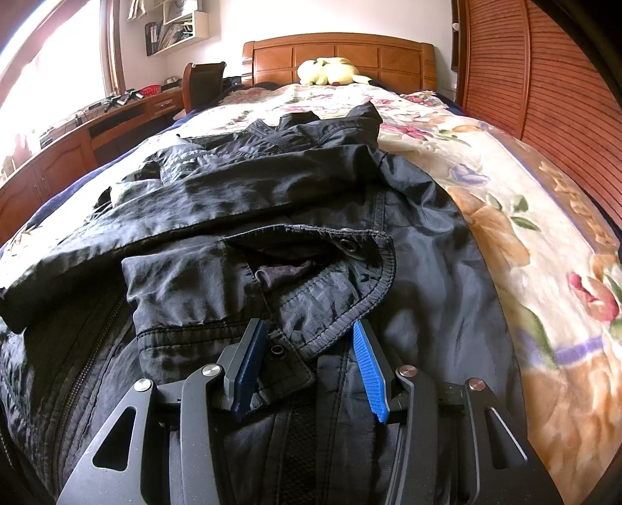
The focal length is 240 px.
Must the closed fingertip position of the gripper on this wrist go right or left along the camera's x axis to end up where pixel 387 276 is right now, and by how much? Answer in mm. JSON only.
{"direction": "right", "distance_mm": 43}

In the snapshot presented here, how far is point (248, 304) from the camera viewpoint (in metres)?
0.13

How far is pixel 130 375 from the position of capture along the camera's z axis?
0.10m

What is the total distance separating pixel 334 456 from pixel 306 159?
220 mm

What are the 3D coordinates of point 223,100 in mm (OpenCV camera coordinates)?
(-548, -998, 1232)

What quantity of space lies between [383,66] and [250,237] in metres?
1.71

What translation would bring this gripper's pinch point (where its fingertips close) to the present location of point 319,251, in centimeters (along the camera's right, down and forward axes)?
(0.5, -4.1, 2.5)

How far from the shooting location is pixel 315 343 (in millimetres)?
117

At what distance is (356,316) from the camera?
124 mm

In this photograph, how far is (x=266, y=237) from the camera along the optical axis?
15.2 cm

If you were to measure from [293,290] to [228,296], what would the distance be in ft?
0.12

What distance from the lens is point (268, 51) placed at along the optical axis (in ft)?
4.03

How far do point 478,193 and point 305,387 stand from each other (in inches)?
12.96

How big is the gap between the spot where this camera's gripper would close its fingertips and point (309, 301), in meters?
0.01

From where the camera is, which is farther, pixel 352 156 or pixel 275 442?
pixel 352 156

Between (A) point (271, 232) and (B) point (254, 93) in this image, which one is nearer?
(A) point (271, 232)

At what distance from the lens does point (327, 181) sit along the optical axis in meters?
0.20

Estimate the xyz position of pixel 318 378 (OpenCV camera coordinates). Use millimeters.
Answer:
(4, 58, 107)

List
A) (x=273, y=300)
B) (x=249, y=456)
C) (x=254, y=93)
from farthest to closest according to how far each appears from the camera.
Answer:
(x=254, y=93) → (x=273, y=300) → (x=249, y=456)

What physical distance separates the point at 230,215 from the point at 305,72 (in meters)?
1.54

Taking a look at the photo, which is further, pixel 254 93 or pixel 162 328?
pixel 254 93

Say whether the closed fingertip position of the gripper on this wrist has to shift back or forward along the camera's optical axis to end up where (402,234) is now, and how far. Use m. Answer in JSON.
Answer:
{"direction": "forward", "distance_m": 0.045}

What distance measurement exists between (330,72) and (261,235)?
1.52 metres

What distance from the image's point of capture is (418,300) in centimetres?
13.5

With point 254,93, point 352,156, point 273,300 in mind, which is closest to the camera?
point 273,300

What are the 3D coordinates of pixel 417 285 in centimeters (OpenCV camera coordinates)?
(6.8, 1.7, 14.3)

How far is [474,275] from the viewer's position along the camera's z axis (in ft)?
0.43
